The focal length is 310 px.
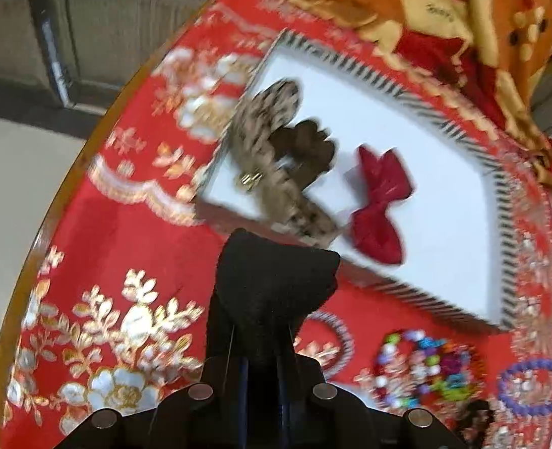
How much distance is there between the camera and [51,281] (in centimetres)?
16.2

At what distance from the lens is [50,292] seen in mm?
160

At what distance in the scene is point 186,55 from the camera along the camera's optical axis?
0.264 metres

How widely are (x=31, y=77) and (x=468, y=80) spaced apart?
1.473 metres

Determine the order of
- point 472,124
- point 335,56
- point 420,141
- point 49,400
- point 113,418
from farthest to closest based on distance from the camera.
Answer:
1. point 472,124
2. point 420,141
3. point 335,56
4. point 49,400
5. point 113,418

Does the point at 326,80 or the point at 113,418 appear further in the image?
the point at 326,80

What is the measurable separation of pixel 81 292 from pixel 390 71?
1.472 feet

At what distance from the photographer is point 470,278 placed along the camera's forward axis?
0.288m

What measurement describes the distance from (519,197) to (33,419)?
66.8 cm

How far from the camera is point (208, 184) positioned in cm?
22.0

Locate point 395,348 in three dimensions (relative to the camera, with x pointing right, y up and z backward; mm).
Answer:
(102, -101, -231)

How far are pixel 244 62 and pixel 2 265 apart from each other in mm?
1098

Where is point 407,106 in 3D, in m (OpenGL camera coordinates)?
(0.155, 0.143, -0.327)

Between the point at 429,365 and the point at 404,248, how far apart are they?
0.104 m

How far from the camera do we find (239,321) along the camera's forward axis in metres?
0.096

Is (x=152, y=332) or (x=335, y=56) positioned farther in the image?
(x=335, y=56)

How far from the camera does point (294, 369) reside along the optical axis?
0.280 ft

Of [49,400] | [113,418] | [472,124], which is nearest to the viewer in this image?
[113,418]

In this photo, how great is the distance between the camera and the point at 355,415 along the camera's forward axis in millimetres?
65

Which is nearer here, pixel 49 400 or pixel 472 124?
pixel 49 400

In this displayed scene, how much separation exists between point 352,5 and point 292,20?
0.126 m

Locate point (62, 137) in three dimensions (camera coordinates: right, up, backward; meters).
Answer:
(-0.859, 0.383, -1.018)

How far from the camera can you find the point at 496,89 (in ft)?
1.458
